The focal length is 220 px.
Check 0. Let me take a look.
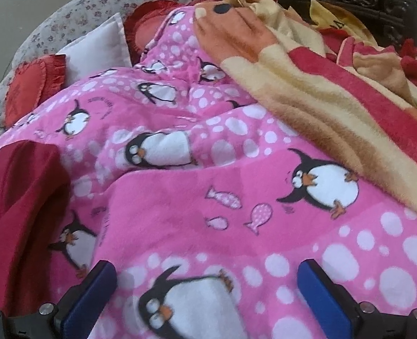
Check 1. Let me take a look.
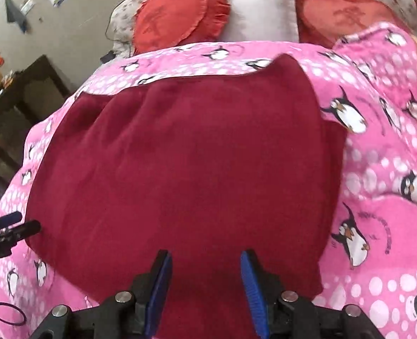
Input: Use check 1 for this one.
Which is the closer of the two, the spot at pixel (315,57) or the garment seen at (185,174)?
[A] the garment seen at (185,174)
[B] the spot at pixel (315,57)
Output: A
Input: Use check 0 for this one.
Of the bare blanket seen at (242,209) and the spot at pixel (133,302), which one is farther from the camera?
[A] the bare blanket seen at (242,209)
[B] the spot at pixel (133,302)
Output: A
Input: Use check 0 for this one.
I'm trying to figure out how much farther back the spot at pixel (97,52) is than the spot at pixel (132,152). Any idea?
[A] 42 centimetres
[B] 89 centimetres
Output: A
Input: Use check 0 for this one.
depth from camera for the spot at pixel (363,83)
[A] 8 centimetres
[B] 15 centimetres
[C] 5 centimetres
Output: B
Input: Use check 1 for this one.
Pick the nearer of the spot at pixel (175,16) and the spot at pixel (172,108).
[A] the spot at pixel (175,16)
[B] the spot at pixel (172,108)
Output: B
